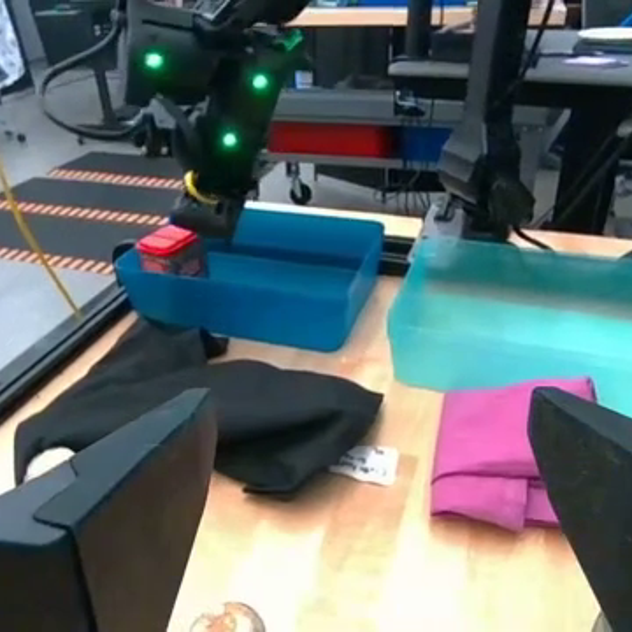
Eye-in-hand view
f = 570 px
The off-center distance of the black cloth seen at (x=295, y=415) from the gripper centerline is 2.4 centimetres left.
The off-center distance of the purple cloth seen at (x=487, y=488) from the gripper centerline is 10.6 centimetres right.
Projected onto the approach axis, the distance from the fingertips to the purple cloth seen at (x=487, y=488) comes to 22.6 centimetres.
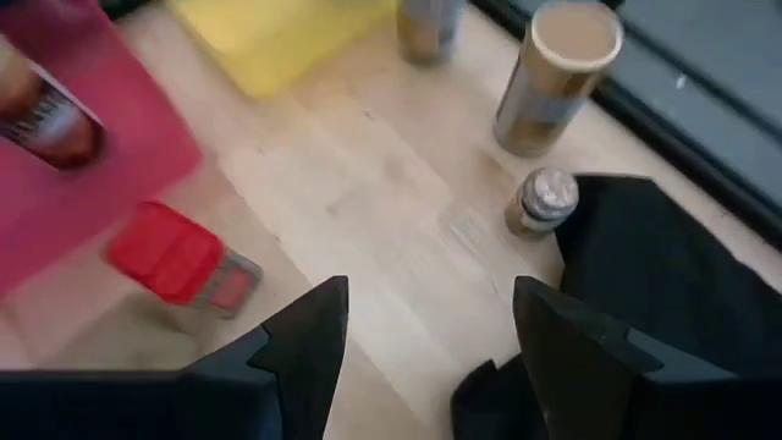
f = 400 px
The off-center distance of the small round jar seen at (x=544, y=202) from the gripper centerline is 9.2 centimetres right.
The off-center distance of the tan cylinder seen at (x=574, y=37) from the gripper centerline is 10.5 centimetres right.
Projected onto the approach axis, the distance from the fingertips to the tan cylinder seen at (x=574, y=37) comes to 18.4 centimetres.
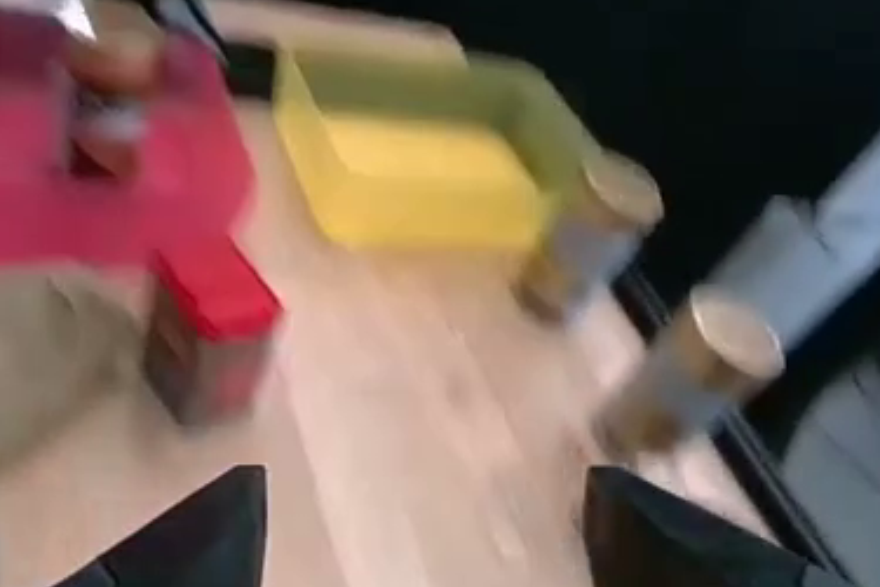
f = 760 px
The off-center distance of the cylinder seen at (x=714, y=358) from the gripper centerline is 19.1 centimetres right.
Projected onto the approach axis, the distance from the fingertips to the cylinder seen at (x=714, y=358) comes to 30.2 centimetres.
